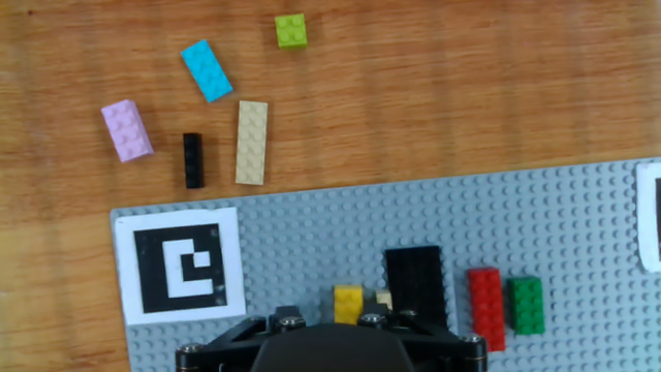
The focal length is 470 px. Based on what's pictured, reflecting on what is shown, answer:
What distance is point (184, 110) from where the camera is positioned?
27.6cm

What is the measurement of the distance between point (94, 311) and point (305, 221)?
14.0 cm

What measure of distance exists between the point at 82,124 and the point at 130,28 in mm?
63

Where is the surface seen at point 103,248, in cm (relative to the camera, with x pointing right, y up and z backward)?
(-13.9, -3.4, -28.2)

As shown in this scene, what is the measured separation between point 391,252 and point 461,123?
87mm

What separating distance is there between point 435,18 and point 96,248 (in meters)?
0.243

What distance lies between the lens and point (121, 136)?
0.265m

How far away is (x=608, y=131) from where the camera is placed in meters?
0.279

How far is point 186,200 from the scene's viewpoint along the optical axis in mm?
280

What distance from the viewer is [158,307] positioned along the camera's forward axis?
0.928ft

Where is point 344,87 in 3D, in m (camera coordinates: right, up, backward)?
(0.006, 0.062, -0.276)

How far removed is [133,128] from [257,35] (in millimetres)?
89

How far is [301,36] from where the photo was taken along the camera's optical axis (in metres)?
0.262

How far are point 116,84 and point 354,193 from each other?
0.154 metres

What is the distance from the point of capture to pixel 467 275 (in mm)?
283

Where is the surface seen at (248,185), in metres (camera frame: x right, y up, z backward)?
(-0.052, 0.004, -0.280)

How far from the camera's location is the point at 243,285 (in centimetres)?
28.3

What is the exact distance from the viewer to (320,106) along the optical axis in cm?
27.7
